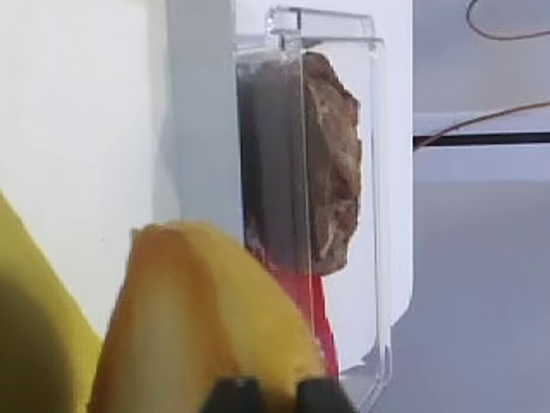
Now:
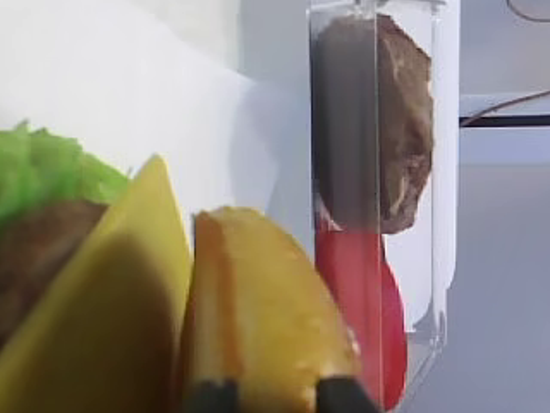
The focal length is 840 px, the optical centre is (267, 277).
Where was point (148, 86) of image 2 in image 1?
[62, 139]
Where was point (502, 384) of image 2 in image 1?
[472, 397]
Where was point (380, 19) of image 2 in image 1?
[309, 62]
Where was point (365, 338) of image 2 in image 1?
hidden
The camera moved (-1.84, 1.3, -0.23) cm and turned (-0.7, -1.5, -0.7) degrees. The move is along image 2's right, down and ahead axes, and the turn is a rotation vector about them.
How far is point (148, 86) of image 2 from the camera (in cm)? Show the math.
Match in image 1: (62, 139)
Lens distortion: small
With the camera's turn undone = (62, 139) rotated by (0.7, 1.5, 0.7) degrees = (87, 127)
Shift in x = 87 - 148 = -61 px
Pixels from centre = 87 - 267 = -180 px
Depth = (focal length * move right - pixels from centre * move ahead) / shift = (840 * (-1.84) - (-180) * (-0.23)) / (-61) = (-1545.6 - 41.4) / (-61) = -1587 / (-61) = 26.0 cm
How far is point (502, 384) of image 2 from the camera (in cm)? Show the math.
Match in image 1: (472, 397)
Lens distortion: small
With the camera's turn undone = (472, 397) rotated by (0.7, 1.5, 0.7) degrees = (494, 390)
Shift in x = 494 - 502 = -8 px, too small to triangulate
Depth ≈ 192.3 cm
